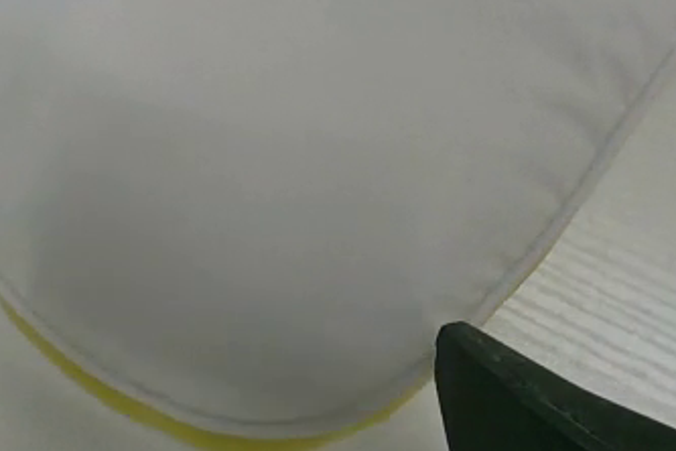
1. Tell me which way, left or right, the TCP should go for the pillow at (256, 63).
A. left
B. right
B.
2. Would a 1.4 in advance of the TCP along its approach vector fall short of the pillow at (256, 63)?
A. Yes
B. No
A.
